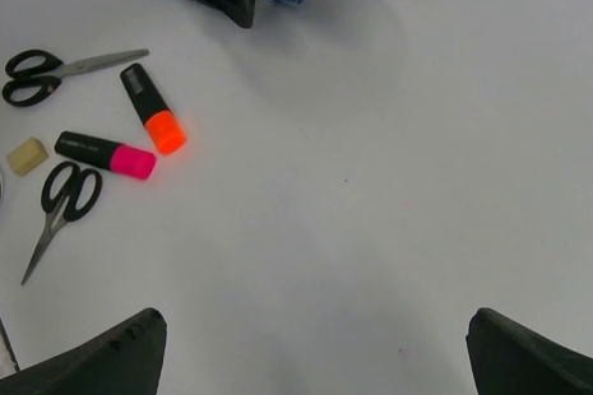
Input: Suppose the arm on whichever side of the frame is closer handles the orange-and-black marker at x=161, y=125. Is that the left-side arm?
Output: yes
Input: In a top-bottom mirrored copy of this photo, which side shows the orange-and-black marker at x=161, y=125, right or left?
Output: left
